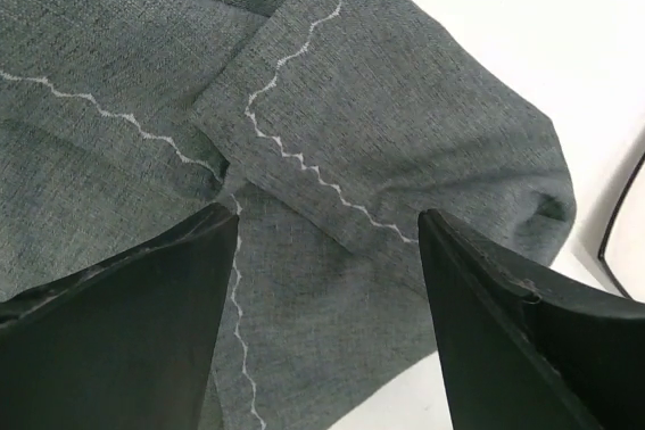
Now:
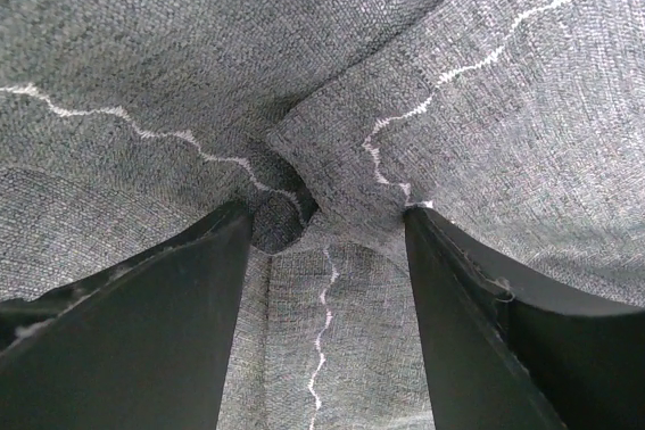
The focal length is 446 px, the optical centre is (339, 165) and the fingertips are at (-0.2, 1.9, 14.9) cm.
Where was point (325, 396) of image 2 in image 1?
[245, 307]
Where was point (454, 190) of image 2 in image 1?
[310, 141]
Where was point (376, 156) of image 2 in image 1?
[254, 118]
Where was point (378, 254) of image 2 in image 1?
[269, 194]
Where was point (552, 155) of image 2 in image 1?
[365, 110]
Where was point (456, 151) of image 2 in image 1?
[303, 111]
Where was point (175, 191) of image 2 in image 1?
[123, 157]
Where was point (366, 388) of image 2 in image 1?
[275, 298]
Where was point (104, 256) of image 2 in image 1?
[78, 202]
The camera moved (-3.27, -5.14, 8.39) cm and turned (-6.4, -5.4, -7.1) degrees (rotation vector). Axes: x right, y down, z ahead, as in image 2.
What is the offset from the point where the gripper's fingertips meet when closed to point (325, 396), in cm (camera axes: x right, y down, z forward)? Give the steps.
Match in image 1: (245, 307)
Lens distortion: small
Without the rotation = (245, 307) rotated by (6.4, 5.4, 7.1) degrees = (277, 243)
Disparity in y = 243 - 396 = -153 px
Pixels from centre = 243 - 165 = 78 px
Depth = (focal length × move down - pixels from centre × move ahead) / disparity = (446 × (-5.14) - 78 × 8.39) / (-153) = (-2292.44 - 654.42) / (-153) = -2946.86 / (-153) = 19.3 cm
Right of the camera = (x - centre x) × depth / focal length = (325 - 339) × 19.3 / 446 = -0.6 cm
Down from the camera = (y - centre y) × depth / focal length = (396 - 165) × 19.3 / 446 = 10.0 cm
Offset = (right, down, depth) - fingertips = (-0.6, 10.0, 19.3) - (-0.2, 1.9, 14.9) = (-0.4, 8.1, 4.4) cm
Is that point where the fingertips would close? no
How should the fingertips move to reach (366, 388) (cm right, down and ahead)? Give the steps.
Match in image 1: (275, 298)
Lens distortion: small
Without the rotation = (275, 298) rotated by (6.4, 5.4, 7.1) degrees = (306, 238)
Disparity in y = 238 - 388 = -150 px
Pixels from centre = 238 - 165 = 73 px
Depth = (focal length × move down - pixels from centre × move ahead) / disparity = (446 × (-5.14) - 73 × 8.39) / (-150) = (-2292.44 - 612.47) / (-150) = -2904.91 / (-150) = 19.4 cm
Right of the camera = (x - centre x) × depth / focal length = (366 - 339) × 19.4 / 446 = 1.2 cm
Down from the camera = (y - centre y) × depth / focal length = (388 - 165) × 19.4 / 446 = 9.7 cm
Offset = (right, down, depth) - fingertips = (1.2, 9.7, 19.4) - (-0.2, 1.9, 14.9) = (1.4, 7.8, 4.5) cm
Is that point where the fingertips would close? no
